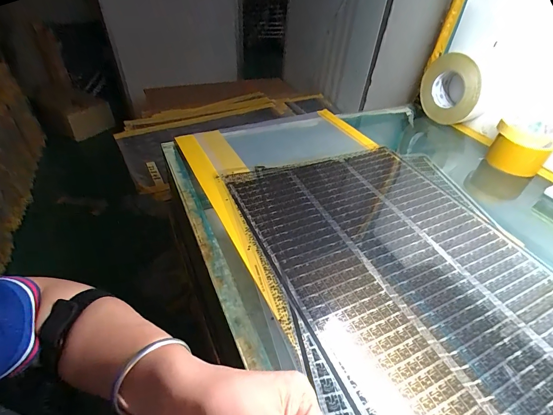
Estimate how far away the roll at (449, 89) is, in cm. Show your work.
Endpoints: (452, 52), (452, 125)
True span ≈ 15.8 cm
Span in the image = 125 - 52 = 73 px
Focal length ≈ 300 px
Distance = focal length * true span / span in the image = 300 * 15.8 / 73 = 64.9 cm
